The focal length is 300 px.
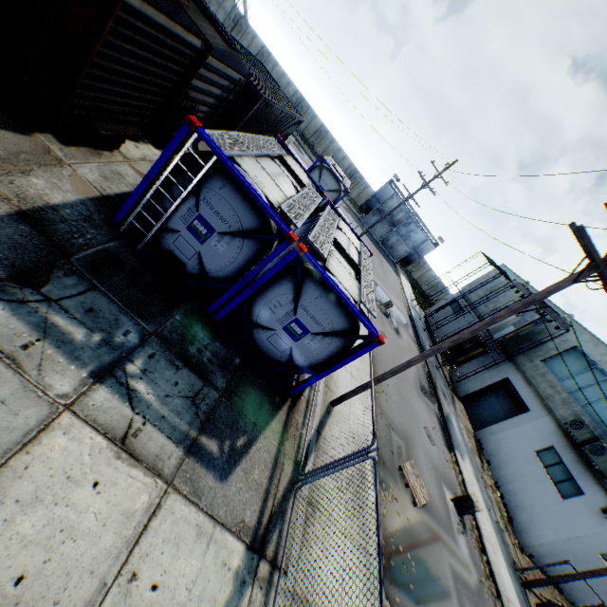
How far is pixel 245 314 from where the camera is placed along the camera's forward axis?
23.7 ft

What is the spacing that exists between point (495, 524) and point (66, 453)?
61.7 feet

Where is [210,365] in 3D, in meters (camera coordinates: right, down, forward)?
(-2.05, 1.37, 6.68)

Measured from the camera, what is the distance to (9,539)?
3.23 m

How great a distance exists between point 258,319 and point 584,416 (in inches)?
839

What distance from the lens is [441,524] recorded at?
1115cm

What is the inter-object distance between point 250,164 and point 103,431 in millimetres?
5839

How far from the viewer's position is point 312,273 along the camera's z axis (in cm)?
672

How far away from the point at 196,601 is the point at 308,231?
337 inches

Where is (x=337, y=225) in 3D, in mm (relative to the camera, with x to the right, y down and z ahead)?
(1193, -2773, 10758)

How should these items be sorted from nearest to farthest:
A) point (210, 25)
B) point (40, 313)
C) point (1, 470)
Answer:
point (1, 470), point (40, 313), point (210, 25)

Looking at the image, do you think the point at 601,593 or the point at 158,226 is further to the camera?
the point at 601,593

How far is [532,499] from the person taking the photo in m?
16.6

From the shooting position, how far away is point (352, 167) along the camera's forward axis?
1597 inches

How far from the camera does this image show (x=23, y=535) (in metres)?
3.32

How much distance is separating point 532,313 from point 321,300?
2284 centimetres

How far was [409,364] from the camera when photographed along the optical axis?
8.38 metres

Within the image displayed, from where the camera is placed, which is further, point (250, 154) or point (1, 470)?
point (250, 154)

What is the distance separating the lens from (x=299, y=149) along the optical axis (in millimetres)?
35688

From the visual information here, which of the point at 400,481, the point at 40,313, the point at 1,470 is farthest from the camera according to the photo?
the point at 400,481

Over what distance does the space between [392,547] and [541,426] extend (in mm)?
16597

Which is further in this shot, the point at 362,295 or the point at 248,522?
the point at 362,295

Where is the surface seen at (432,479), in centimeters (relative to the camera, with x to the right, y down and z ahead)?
(537, 735, 1268)
